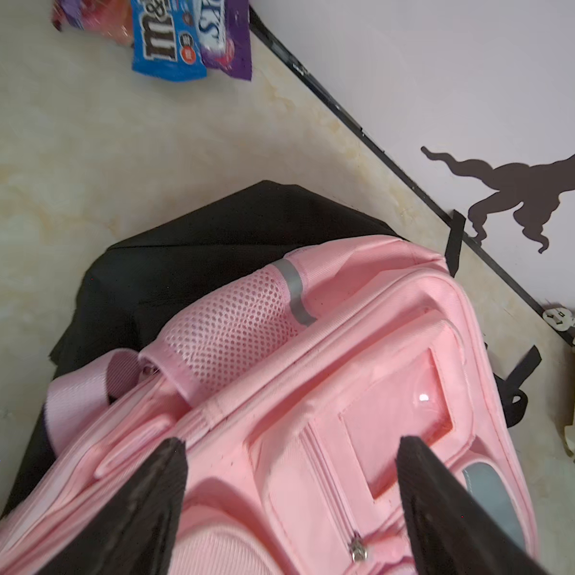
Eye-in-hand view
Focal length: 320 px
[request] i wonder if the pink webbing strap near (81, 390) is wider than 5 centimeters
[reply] no
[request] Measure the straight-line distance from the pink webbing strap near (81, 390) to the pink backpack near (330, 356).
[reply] 13 centimeters
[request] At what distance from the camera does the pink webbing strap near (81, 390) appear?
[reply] 15 centimeters
